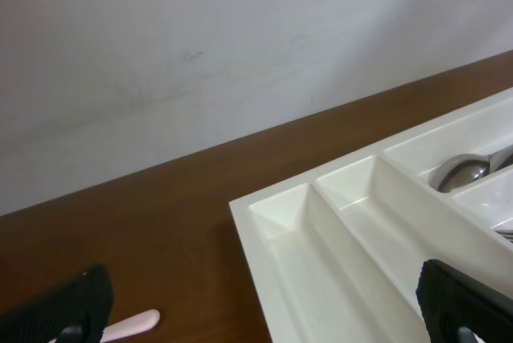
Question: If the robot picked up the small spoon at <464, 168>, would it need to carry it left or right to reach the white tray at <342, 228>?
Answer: Left

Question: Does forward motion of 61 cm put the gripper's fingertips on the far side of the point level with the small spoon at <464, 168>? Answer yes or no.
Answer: Yes

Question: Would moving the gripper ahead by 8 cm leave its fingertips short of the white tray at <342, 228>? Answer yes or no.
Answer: Yes

